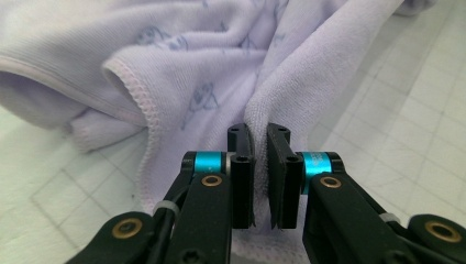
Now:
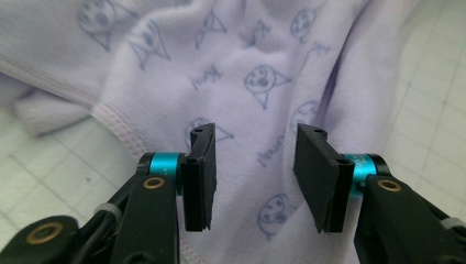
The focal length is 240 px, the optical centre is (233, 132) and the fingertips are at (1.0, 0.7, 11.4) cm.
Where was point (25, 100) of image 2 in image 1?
[81, 120]
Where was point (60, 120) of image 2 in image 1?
[109, 138]
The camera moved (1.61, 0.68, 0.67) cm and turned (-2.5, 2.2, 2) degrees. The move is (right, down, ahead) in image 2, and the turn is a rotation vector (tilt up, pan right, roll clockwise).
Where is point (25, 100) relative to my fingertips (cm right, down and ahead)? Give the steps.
In image 1: (81, 120)
Lens distortion: small
Without the rotation = (81, 120) rotated by (2.5, -2.2, -2) degrees = (67, 115)
Parallax in x = 67 − 25 = 42 px
Pixels from centre = 67 − 233 = -166 px
Depth = (focal length × move right − pixels from centre × move ahead) ÷ parallax = (240 × 1.61 − (-166) × 0.67) ÷ 42 = (386.4 − (-111.22)) ÷ 42 = 497.62 ÷ 42 = 11.8 cm
Right of the camera = (x − centre x) × depth ÷ focal length = (25 − 233) × 11.8 ÷ 240 = -10.2 cm
Down from the camera = (y − centre y) × depth ÷ focal length = (100 − 132) × 11.8 ÷ 240 = -1.6 cm
Offset = (right, down, depth) − fingertips = (-10.2, -1.6, 11.8) − (1.0, 0.7, 11.4) = (-11.2, -2.3, 0.4) cm
If I closed now, would that point be between the fingertips? no
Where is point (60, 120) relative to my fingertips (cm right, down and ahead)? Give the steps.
In image 1: (109, 138)
Lens distortion: small
Without the rotation = (109, 138) rotated by (2.5, -2.2, -2) degrees = (97, 132)
Parallax in x = 97 − 60 = 37 px
Pixels from centre = 97 − 233 = -136 px
Depth = (focal length × move right − pixels from centre × move ahead) ÷ parallax = (240 × 1.61 − (-136) × 0.67) ÷ 37 = (386.4 − (-91.12)) ÷ 37 = 477.52 ÷ 37 = 12.9 cm
Right of the camera = (x − centre x) × depth ÷ focal length = (60 − 233) × 12.9 ÷ 240 = -9.3 cm
Down from the camera = (y − centre y) × depth ÷ focal length = (120 − 132) × 12.9 ÷ 240 = -0.6 cm
Offset = (right, down, depth) − fingertips = (-9.3, -0.6, 12.9) − (1.0, 0.7, 11.4) = (-10.3, -1.3, 1.5) cm
If I closed now, would that point be between the fingertips? no
